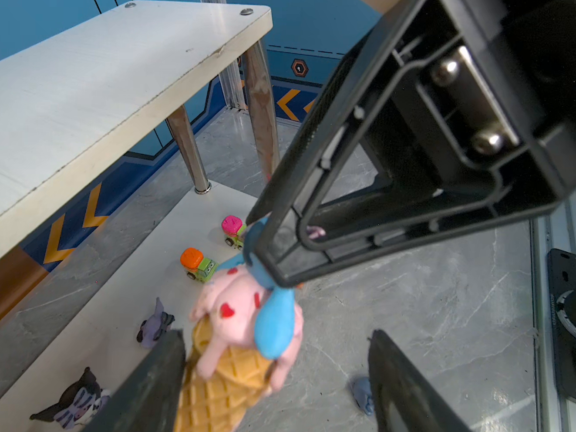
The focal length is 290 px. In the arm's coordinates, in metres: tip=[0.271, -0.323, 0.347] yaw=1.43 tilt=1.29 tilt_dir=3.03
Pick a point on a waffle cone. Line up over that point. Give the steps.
Waffle cone: at (225, 384)
Spot straight below the gripper: (278, 345)
Error right in the picture: about -0.015 m
Error up in the picture: about -0.011 m
Picture right, in the arm's axes = (cos(yaw), sin(yaw)) = (cos(1.43), sin(1.43)) = (0.140, 0.990)
Picture up, in the arm's axes = (-sin(yaw), cos(yaw)) = (-0.990, 0.140)
Move = error right * picture right + error up * picture up = -0.015 * (0.140, 0.990) + (-0.011) * (-0.990, 0.140) = (0.009, -0.016) m
Goal = tip + move = (0.271, -0.323) + (0.009, -0.016) = (0.280, -0.339) m
Length of the move = sqrt(0.009^2 + (-0.016)^2) = 0.018 m
Already lined up (within 0.02 m)? 0.018 < 0.02, so yes
